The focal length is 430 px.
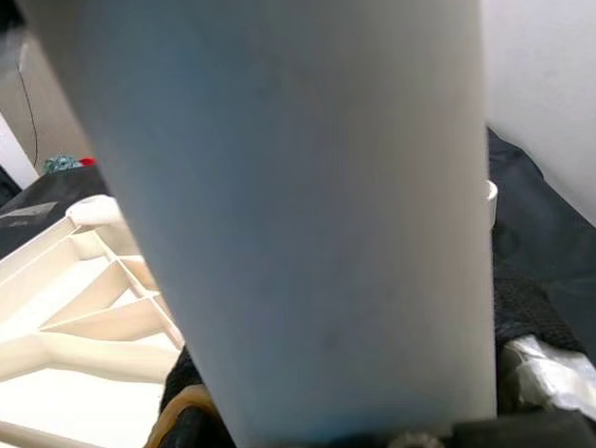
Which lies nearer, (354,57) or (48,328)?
(354,57)

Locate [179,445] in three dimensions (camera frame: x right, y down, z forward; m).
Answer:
(-0.020, 0.037, 0.072)

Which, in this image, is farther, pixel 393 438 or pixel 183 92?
pixel 393 438

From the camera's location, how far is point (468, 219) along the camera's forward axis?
55mm

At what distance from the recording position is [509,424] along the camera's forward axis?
60 mm

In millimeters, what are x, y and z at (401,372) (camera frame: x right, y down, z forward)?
(15, 21, 60)

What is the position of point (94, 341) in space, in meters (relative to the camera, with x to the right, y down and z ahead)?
(-0.133, 0.077, 0.286)

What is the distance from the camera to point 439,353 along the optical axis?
0.199 ft

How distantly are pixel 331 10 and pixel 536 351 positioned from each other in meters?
0.061

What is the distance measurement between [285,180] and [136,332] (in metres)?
0.290

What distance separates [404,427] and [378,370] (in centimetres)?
1.3

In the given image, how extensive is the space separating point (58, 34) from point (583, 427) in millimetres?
80

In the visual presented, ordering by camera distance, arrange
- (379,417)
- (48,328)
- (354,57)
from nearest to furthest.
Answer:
(354,57), (379,417), (48,328)

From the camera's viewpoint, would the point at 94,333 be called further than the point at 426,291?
Yes

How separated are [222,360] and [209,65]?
0.135ft

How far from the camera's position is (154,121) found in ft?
0.149

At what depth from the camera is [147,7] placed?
0.041 meters

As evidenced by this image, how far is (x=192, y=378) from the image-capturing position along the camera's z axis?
0.262 ft

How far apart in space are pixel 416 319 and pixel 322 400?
0.019 metres

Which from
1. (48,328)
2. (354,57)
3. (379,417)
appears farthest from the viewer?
(48,328)

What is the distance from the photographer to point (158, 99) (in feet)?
0.145

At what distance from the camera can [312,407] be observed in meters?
0.063

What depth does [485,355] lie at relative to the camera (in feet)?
0.219
